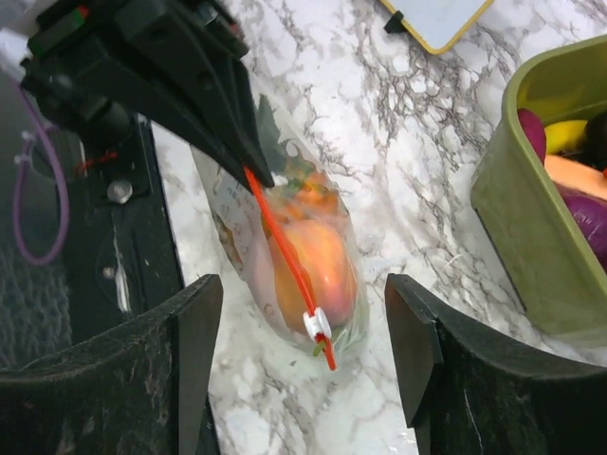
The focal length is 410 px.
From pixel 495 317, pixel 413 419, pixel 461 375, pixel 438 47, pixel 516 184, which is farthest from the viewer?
pixel 438 47

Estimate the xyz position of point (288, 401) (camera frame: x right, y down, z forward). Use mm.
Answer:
(-15, 178, 420)

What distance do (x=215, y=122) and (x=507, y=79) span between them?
1.617 feet

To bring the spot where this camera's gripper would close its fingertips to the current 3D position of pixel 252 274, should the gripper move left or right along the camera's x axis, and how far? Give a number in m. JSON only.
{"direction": "left", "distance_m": 0.032}

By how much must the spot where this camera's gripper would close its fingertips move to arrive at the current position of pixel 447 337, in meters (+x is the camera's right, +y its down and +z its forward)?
(0.030, 0.004, -0.064)

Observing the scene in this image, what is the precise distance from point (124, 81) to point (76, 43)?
22mm

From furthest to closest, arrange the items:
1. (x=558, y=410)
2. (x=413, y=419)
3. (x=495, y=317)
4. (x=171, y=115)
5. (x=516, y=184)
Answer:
(x=495, y=317)
(x=516, y=184)
(x=171, y=115)
(x=413, y=419)
(x=558, y=410)

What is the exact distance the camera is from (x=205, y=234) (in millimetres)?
490

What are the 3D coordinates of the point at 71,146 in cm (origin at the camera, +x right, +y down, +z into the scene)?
(-29.6, -10.4, 53.7)

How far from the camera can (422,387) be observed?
0.099m

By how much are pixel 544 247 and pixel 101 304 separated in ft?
1.485

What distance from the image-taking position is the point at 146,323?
0.099 m

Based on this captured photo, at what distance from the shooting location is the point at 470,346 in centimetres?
7.8

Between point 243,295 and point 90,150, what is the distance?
0.886ft

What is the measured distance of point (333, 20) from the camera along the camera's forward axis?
0.601 metres

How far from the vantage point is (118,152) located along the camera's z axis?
52.7 centimetres

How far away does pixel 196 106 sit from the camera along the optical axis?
8.35 inches

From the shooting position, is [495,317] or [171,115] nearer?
[171,115]

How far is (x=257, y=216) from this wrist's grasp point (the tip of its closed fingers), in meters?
0.128

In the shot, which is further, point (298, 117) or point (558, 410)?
point (298, 117)

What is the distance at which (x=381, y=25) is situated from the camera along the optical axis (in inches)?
23.40

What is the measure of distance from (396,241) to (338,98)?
21.4 centimetres

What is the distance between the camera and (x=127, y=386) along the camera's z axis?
76mm

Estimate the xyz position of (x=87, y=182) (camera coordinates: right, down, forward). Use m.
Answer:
(-0.265, -0.055, 0.516)

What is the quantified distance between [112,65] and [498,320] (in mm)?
430

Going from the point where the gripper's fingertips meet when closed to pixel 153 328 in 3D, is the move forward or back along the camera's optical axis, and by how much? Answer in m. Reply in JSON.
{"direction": "back", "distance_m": 0.055}

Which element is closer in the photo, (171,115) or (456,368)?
(456,368)
